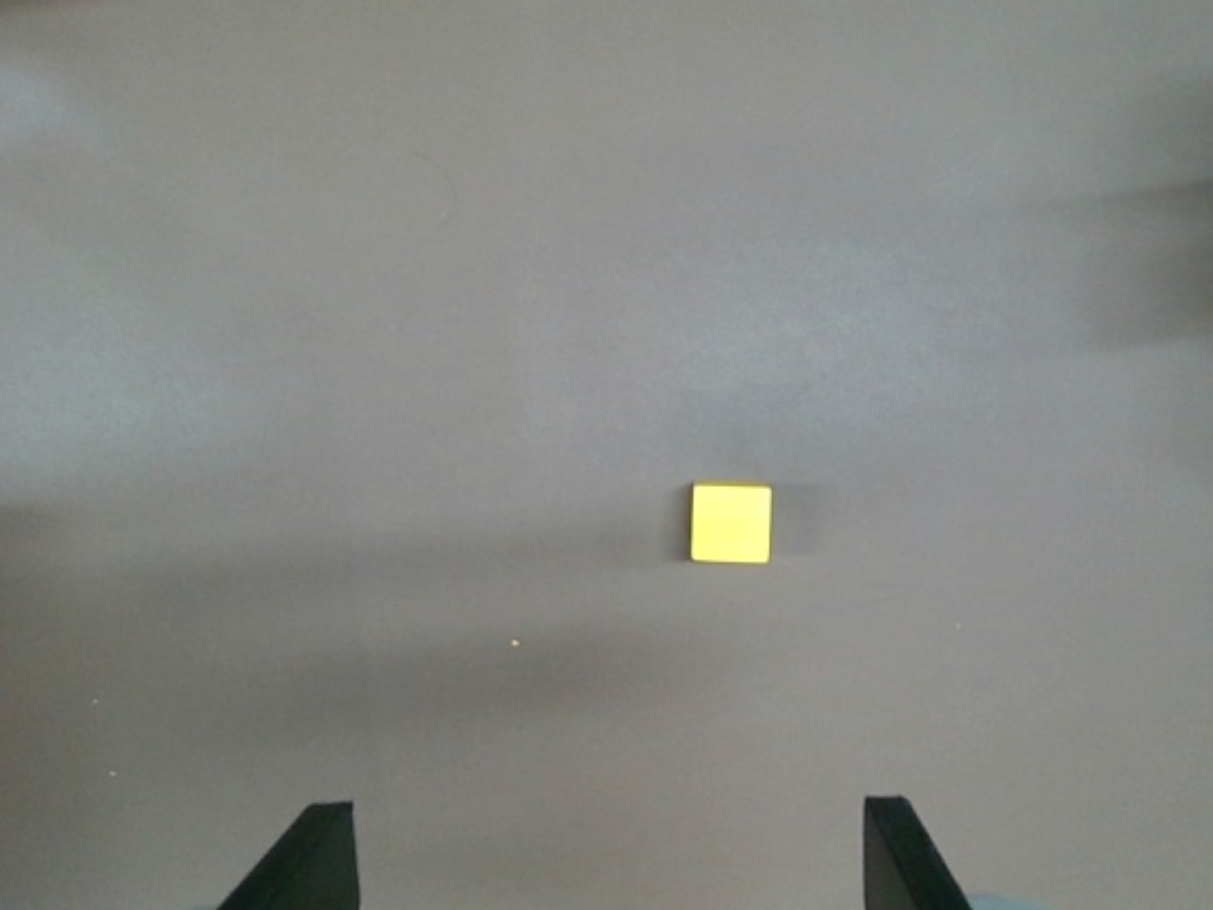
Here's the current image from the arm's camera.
gripper aperture needed for the yellow block in cm? Roughly is fine. Spell it out. Answer: Five centimetres.
How far is the yellow block from where the picture was taken in cm? Roughly is fine. Spell it out. Answer: Fifty-five centimetres.
